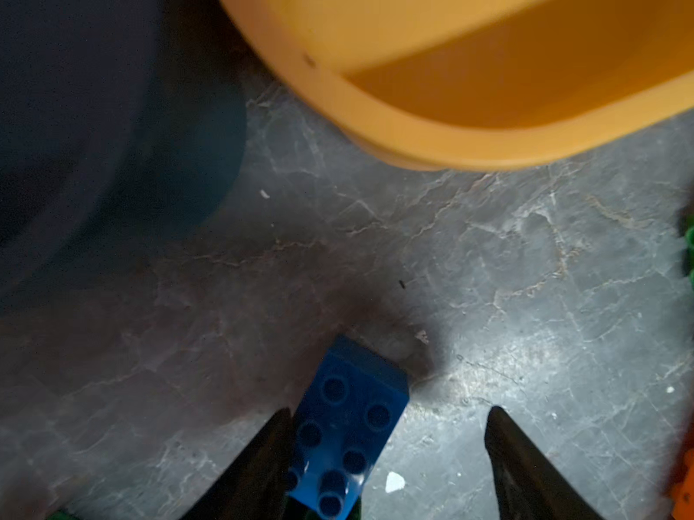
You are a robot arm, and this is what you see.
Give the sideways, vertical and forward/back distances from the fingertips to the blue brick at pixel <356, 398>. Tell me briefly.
About 0.4 inches left, 0.3 inches up and 0.2 inches forward.
